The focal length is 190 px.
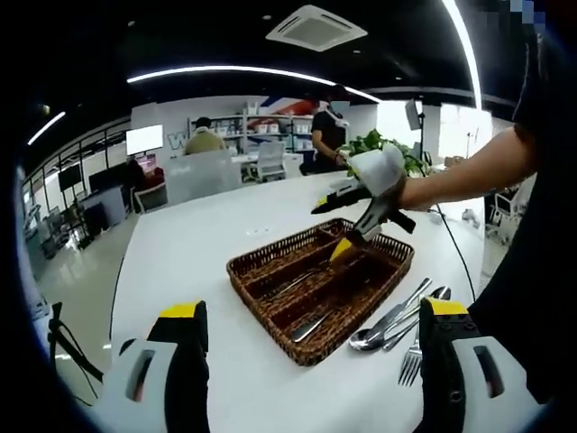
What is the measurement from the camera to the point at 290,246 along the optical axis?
464 mm

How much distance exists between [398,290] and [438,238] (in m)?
0.322

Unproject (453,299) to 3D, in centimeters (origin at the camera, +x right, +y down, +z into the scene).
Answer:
(31.3, 16.5, 29.1)

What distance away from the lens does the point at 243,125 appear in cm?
377.9

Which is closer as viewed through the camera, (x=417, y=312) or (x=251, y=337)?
(x=251, y=337)

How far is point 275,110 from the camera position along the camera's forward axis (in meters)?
4.159

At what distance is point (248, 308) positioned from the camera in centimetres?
30.6

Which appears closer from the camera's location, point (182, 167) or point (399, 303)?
point (399, 303)

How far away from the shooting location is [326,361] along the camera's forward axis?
21.8 centimetres

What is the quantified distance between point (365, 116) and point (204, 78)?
441.9 cm

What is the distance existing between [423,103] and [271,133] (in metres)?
3.897

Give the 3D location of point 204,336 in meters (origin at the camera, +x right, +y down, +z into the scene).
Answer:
(-0.056, 0.063, 0.079)

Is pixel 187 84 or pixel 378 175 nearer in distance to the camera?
pixel 378 175

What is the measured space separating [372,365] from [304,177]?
1.263 m

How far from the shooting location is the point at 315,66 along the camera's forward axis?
3.072 meters

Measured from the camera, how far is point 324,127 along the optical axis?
1412 millimetres

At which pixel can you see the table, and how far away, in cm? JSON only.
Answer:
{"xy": [189, 244], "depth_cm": 50.2}

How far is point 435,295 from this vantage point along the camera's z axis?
29.2 cm
